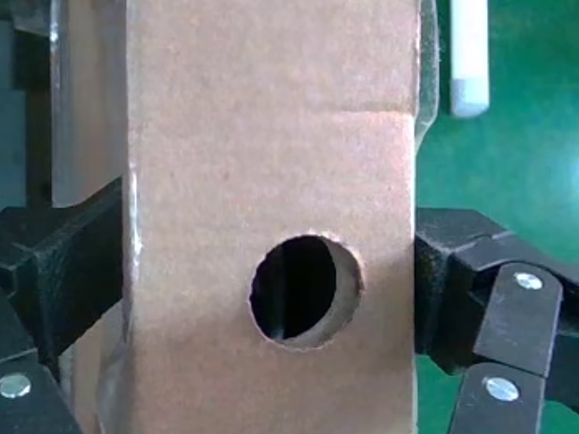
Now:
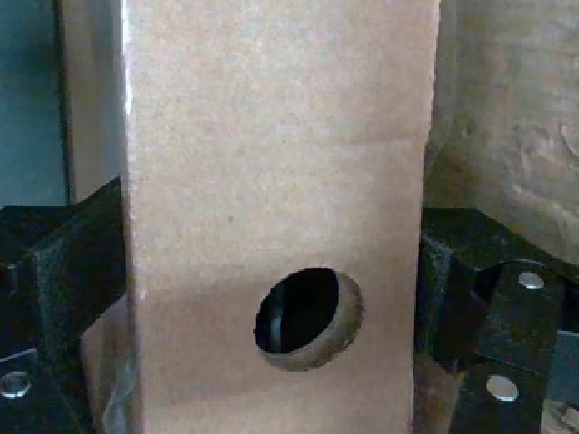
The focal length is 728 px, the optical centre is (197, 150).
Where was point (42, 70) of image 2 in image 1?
[17, 202]
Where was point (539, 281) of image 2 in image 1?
on the gripper
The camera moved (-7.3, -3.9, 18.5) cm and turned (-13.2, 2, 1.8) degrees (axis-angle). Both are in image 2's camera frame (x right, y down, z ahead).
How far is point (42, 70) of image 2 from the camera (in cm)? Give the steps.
In image 1: (17, 202)
Lens distortion: small
With the camera's turn undone = (17, 202) rotated by (13.2, -2, -1.8) degrees = (-13, 39)
Parallax in x = -13 - 42 = -55 px
Pixels from centre = -13 - 197 = -210 px
Depth = (focal length * move right - pixels from centre * move ahead) / parallax = (728 * (-7.3) - (-210) * 18.5) / (-55) = (-5314.4 - (-3885)) / (-55) = -1429.4 / (-55) = 26.0 cm
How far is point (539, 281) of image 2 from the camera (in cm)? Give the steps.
In image 1: it moves with the camera, so can't triangulate
Depth by eye ≈ 11.1 cm
